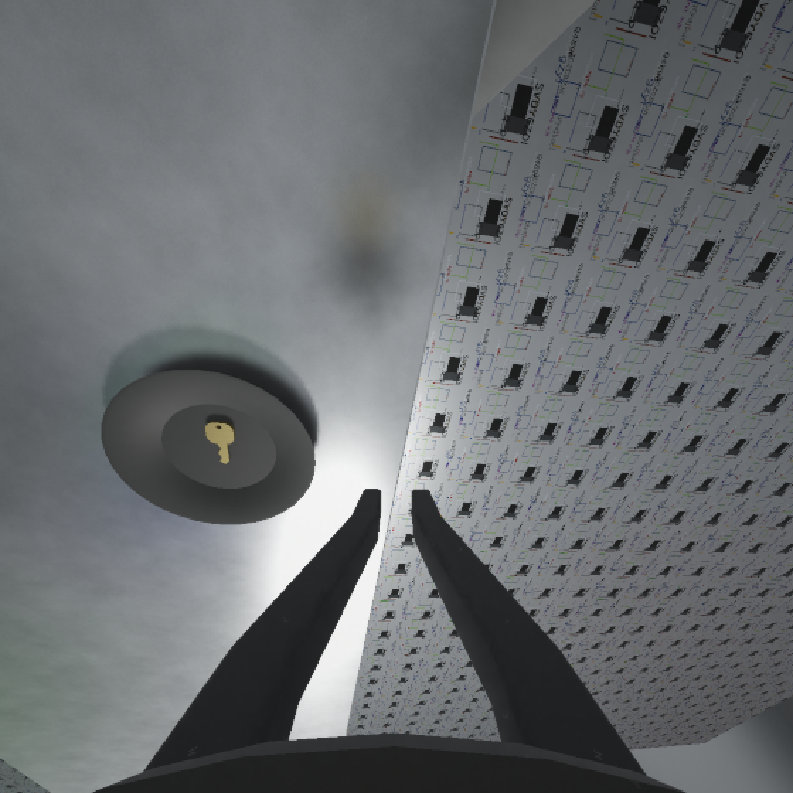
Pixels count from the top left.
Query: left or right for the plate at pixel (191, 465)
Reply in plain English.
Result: To bring the tool in line with the plate at pixel (191, 465), nudge it left.
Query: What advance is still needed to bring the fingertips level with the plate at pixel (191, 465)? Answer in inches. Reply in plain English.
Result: The remaining forward travel before the fingers are even with the plate at pixel (191, 465) is 5.2 inches.
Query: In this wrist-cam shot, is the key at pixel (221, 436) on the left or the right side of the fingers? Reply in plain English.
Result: In the photo, the key at pixel (221, 436) is found to the left of the gripper.
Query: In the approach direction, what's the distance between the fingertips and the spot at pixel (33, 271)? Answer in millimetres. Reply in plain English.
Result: Depth-wise, along the approach, the spot at pixel (33, 271) lies in front of the fingers by 70 millimetres.
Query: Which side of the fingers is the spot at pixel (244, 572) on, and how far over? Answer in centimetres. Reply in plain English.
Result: The off-center distance of the spot at pixel (244, 572) from the gripper centerline is 17.4 centimetres to the left.
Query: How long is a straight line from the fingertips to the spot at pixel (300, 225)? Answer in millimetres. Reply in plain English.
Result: Straight-line range from the fingertips to the spot at pixel (300, 225): 172 millimetres.
